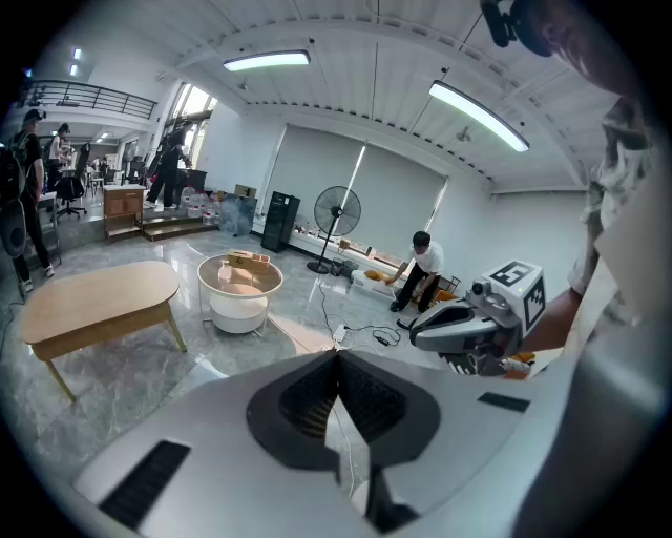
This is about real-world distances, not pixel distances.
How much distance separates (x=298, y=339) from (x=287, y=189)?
3172 mm

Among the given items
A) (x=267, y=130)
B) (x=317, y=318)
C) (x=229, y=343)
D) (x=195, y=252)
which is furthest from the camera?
(x=267, y=130)

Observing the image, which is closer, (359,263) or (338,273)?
(338,273)

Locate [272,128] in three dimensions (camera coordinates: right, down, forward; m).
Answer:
(-1.447, -3.166, 2.724)

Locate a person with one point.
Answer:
[420, 269]

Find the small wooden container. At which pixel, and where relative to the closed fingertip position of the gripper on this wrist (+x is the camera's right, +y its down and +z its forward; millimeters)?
(249,259), offset (-663, -130, 988)

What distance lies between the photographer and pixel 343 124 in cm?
248.1

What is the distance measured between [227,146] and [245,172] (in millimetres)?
1025

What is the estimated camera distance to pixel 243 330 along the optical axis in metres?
1.067

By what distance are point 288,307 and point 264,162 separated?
128.90 inches

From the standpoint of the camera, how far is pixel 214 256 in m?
1.098

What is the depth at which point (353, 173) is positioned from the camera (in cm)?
298.9

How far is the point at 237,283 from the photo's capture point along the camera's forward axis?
1364mm

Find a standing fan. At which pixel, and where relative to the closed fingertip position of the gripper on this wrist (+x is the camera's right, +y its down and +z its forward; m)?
(337, 216), offset (0.004, -0.925, 2.453)

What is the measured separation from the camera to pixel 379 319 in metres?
2.048

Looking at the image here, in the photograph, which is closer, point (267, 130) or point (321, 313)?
point (321, 313)

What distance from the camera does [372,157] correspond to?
9.321ft

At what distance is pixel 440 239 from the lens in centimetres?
293.6

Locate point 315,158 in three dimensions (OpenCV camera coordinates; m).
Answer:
(-0.457, -2.383, 2.975)

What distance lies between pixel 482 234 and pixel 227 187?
603.5 centimetres
